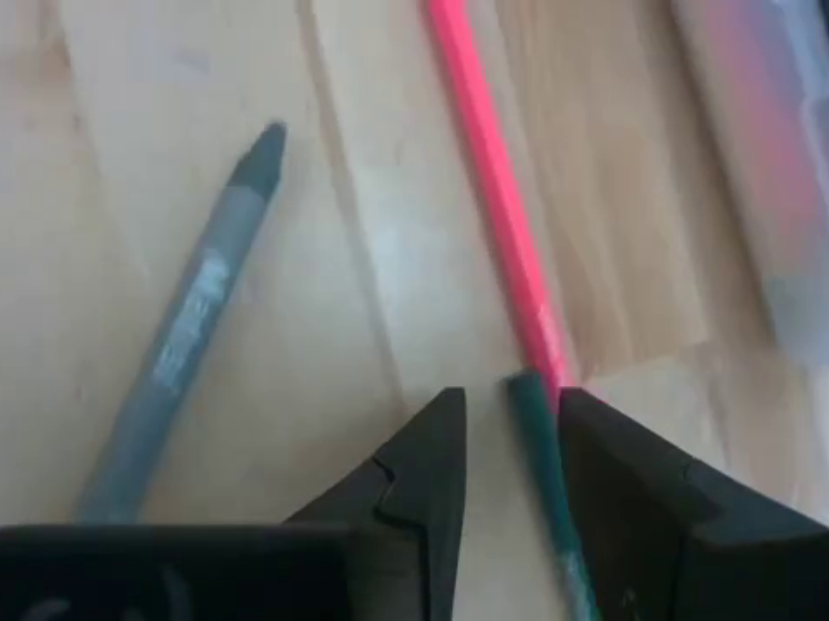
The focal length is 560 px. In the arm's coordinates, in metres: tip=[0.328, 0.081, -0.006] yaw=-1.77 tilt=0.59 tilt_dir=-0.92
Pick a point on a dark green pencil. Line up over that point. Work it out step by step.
Dark green pencil: at (531, 430)
Where the gripper would land: (485, 406)
Error right in the picture ≈ 0.009 m
Error up in the picture ≈ -0.006 m
Picture right, in the arm's axes = (cos(yaw), sin(yaw)) = (cos(-1.77), sin(-1.77)) = (-0.198, -0.980)
Picture up, in the arm's axes = (-sin(yaw), cos(yaw)) = (0.980, -0.198)
Move = error right × picture right + error up × picture up = 0.009 × (-0.198, -0.980) + (-0.006) × (0.980, -0.198) = (-0.008, -0.008) m
Goal = tip + move = (0.328, 0.081) + (-0.008, -0.008) = (0.320, 0.073) m
Distance to move = √((-0.008)² + (-0.008)²) = 0.011 m
Already lined up (within 0.02 m)? 0.011 < 0.02, so yes
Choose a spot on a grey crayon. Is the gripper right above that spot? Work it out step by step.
Grey crayon: at (182, 337)
Where the gripper would land: (485, 406)
Error right in the picture ≈ -0.059 m
Error up in the picture ≈ 0.014 m
Picture right, in the arm's axes = (cos(yaw), sin(yaw)) = (cos(-1.77), sin(-1.77)) = (-0.198, -0.980)
Picture up, in the arm's axes = (-sin(yaw), cos(yaw)) = (0.980, -0.198)
Move = error right × picture right + error up × picture up = -0.059 × (-0.198, -0.980) + 0.014 × (0.980, -0.198) = (0.025, 0.055) m
Goal = tip + move = (0.328, 0.081) + (0.025, 0.055) = (0.353, 0.136) m
Distance to move = √(0.025² + 0.055²) = 0.060 m
Lined up (within 0.02 m)? 0.060 ≥ 0.02, so no
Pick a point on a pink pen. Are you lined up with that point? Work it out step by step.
Pink pen: at (493, 173)
Where the gripper would land: (485, 406)
Error right in the picture ≈ 0.001 m
Error up in the picture ≈ 0.050 m
Picture right, in the arm's axes = (cos(yaw), sin(yaw)) = (cos(-1.77), sin(-1.77)) = (-0.198, -0.980)
Picture up, in the arm's axes = (-sin(yaw), cos(yaw)) = (0.980, -0.198)
Move = error right × picture right + error up × picture up = 0.001 × (-0.198, -0.980) + 0.050 × (0.980, -0.198) = (0.049, -0.011) m
Goal = tip + move = (0.328, 0.081) + (0.049, -0.011) = (0.377, 0.070) m
Distance to move = √(0.049² + (-0.011)²) = 0.050 m
Lined up (within 0.02 m)? 0.050 ≥ 0.02, so no
